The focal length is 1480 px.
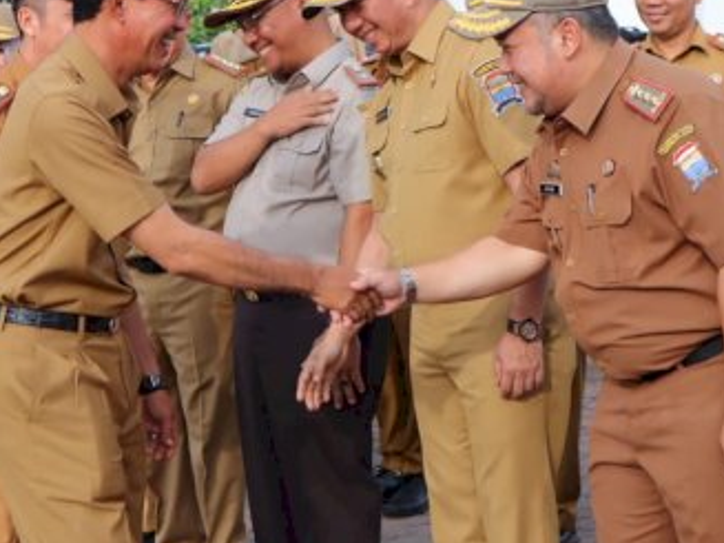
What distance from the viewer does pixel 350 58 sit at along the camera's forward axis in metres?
4.41

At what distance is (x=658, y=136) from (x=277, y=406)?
175cm

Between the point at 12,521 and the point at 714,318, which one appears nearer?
the point at 714,318

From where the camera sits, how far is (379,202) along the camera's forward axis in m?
4.05

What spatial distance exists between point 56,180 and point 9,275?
0.89 ft

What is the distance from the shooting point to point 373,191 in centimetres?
416

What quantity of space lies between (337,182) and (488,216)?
2.17 ft

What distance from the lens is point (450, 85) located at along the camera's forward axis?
12.3ft

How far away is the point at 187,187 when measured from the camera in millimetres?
5053

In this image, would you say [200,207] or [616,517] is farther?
[200,207]

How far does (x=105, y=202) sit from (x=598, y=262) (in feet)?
3.36

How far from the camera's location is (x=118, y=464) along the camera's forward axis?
3279 millimetres

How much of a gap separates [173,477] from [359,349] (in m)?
1.22

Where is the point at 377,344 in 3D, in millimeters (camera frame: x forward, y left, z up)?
(4342, -45, -213)

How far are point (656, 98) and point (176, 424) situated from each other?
63.9 inches

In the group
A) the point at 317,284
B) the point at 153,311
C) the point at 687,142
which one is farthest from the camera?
the point at 153,311

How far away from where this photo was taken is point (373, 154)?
4.06 meters

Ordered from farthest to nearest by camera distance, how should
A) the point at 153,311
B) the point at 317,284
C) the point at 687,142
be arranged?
the point at 153,311 → the point at 317,284 → the point at 687,142

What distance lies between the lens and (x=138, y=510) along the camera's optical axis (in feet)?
11.3

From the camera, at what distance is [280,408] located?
4.30m

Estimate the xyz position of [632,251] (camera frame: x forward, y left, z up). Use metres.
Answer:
(2.95, -0.54, 0.04)

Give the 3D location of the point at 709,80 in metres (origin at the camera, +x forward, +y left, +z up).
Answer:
(3.01, -0.71, 0.39)

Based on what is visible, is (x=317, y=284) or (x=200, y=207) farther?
(x=200, y=207)
